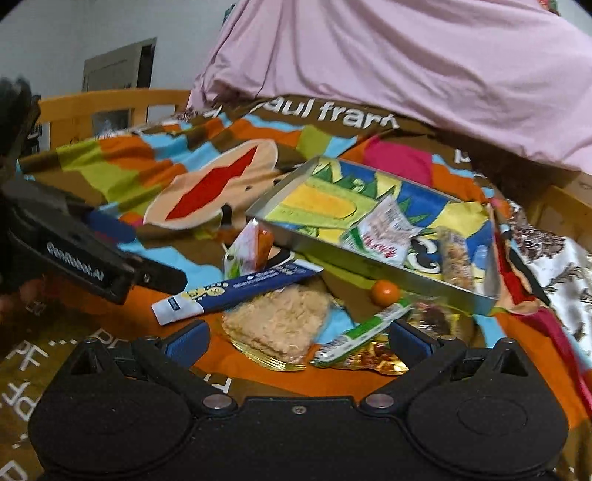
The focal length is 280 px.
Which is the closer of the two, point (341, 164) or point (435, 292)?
point (435, 292)

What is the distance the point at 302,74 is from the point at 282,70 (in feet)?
0.33

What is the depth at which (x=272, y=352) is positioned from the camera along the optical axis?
195 millimetres

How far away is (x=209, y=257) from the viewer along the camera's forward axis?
312 mm

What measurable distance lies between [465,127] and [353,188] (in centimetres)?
34.9

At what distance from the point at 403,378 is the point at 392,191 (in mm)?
468

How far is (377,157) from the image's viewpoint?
0.52 m

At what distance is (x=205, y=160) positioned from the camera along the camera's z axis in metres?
0.48

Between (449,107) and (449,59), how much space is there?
0.13 meters

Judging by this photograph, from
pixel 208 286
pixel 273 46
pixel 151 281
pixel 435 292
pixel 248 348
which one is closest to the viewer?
pixel 151 281

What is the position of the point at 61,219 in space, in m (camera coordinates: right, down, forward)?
(-0.136, -0.021, 0.114)

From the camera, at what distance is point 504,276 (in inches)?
12.83

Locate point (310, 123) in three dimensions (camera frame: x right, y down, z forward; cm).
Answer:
(2.7, -30.2, 58.4)

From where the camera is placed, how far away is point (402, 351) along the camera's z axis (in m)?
0.11

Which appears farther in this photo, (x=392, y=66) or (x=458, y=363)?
(x=392, y=66)

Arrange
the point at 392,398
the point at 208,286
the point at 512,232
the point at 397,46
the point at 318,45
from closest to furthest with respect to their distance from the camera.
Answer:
the point at 392,398
the point at 208,286
the point at 512,232
the point at 397,46
the point at 318,45

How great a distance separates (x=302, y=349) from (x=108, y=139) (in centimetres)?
46.1

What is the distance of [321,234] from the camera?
1.288 ft

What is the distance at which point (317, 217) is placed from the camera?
0.42 metres

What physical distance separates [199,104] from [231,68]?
0.16m

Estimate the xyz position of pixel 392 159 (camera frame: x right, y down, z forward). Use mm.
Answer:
(189, -194, 514)

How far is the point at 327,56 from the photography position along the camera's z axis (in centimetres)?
68.0

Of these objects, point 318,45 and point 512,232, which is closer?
point 512,232
